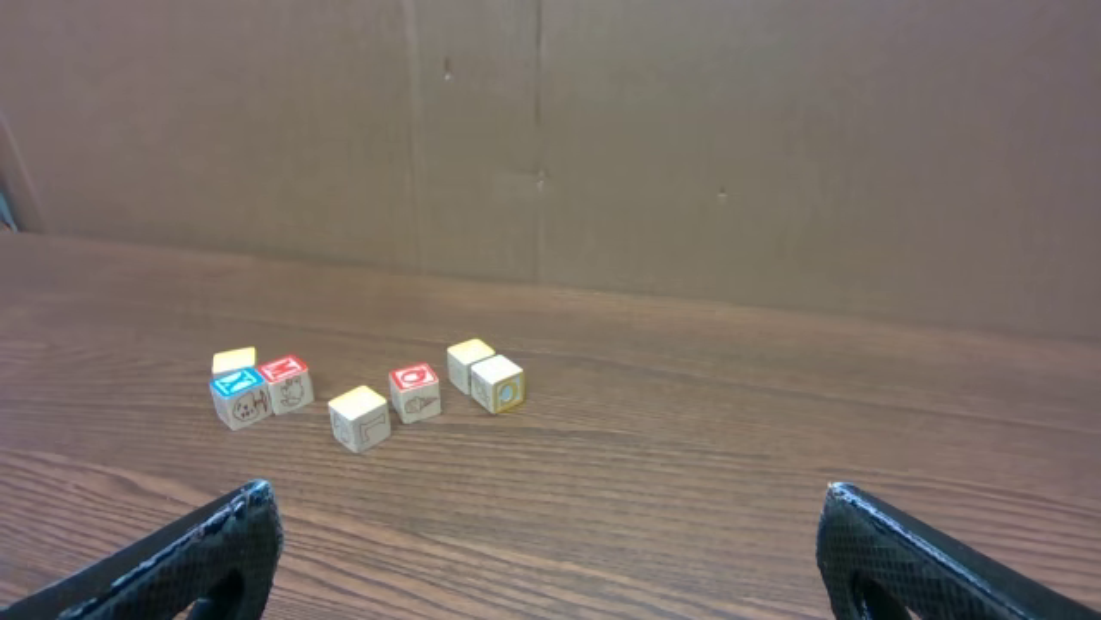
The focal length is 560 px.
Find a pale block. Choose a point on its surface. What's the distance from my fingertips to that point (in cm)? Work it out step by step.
Where the fingertips would meet: at (544, 512), depth ≈ 9.5 cm
Pale block: at (356, 407), depth ≈ 38.5 cm
Ahead = object depth - fingertip depth = 38.5 - 9.5 = 29.0 cm
Right of the fingertips ≈ -13.0 cm
Down from the fingertips ≈ 3.4 cm
Straight-line distance = sqrt(ahead^2 + right^2 + down^2) = sqrt(29.0^2 + (-13.0)^2 + 3.4^2) = 32.0 cm
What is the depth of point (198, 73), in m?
0.670
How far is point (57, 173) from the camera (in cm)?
80.2
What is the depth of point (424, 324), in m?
0.565
